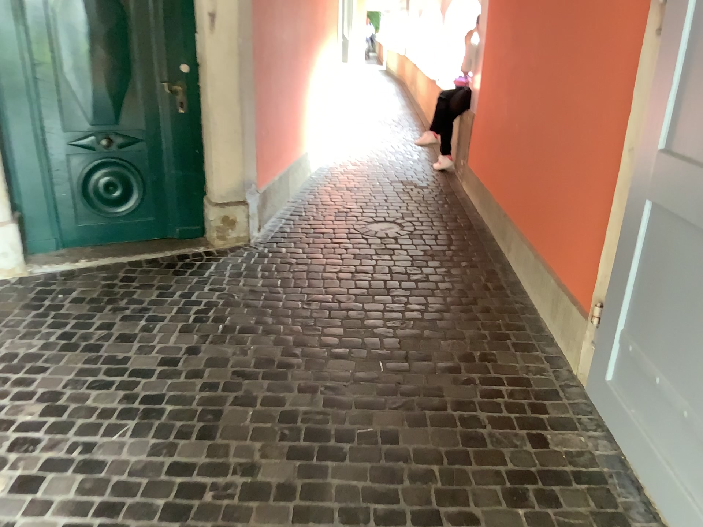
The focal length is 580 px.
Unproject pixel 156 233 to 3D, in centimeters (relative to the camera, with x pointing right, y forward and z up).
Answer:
(-122, 376, 20)

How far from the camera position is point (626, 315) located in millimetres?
2006

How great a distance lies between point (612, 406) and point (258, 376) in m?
1.36

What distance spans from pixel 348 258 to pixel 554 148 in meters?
1.34

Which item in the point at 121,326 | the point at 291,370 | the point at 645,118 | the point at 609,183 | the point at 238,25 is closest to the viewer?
the point at 645,118

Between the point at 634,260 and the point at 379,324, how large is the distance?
1.23 metres

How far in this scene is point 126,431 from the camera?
6.90 feet

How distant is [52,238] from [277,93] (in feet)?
6.22

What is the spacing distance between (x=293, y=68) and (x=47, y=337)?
3.00 metres

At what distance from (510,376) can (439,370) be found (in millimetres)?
297

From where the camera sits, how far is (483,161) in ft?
14.3

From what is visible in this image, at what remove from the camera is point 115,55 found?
10.8ft

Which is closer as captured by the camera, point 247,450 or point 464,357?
point 247,450

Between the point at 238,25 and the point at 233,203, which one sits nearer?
the point at 238,25

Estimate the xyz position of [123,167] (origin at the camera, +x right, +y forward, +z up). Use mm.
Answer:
(-1353, 3551, 588)

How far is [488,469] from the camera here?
1959mm

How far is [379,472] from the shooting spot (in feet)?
6.35

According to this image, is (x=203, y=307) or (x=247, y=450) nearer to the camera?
(x=247, y=450)

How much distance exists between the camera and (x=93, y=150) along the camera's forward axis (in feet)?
11.3

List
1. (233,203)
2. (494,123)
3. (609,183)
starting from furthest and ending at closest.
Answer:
(494,123) > (233,203) > (609,183)

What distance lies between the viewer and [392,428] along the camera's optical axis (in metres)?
2.14

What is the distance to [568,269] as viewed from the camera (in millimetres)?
2625

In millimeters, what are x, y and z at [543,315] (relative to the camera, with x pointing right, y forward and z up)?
(978, 2875, -256)
